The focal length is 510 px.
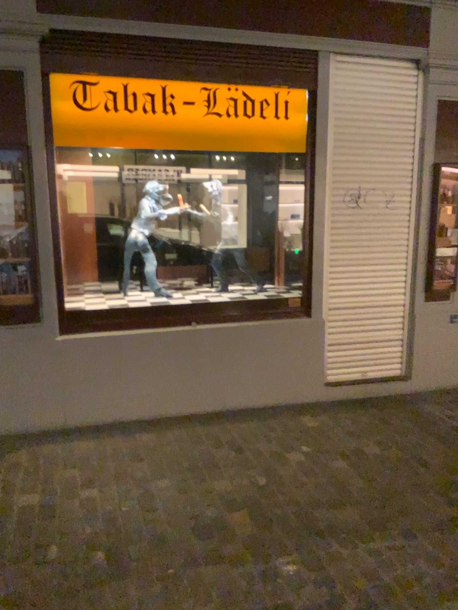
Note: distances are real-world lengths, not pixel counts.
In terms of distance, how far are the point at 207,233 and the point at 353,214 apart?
3.72ft

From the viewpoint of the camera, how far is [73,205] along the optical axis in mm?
3381

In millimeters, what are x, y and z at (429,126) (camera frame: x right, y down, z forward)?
(1549, -1325, 3910)

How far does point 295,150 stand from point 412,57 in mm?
1116

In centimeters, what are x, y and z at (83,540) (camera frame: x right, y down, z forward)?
(-66, 111, 232)

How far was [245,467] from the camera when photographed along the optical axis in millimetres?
2988

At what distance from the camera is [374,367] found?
419 centimetres

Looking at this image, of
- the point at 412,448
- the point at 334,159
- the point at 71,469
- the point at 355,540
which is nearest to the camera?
the point at 355,540

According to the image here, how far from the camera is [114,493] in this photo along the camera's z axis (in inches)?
106

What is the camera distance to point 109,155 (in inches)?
137

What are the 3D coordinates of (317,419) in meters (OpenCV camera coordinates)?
(0.64, 0.87, 3.66)

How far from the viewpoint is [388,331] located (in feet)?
13.7

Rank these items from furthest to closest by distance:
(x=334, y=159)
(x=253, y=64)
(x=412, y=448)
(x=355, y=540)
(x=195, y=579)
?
(x=334, y=159), (x=253, y=64), (x=412, y=448), (x=355, y=540), (x=195, y=579)

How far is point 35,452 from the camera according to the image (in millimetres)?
3100

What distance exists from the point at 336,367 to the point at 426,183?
161cm

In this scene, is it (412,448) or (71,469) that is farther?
(412,448)

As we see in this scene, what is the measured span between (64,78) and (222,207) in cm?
140

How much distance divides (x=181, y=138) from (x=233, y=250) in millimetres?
985

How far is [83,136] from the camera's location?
3.33 meters

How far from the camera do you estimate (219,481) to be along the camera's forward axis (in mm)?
2834

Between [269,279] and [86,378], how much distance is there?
1.91 metres

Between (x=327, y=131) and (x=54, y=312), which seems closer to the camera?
(x=54, y=312)

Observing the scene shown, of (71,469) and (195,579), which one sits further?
(71,469)
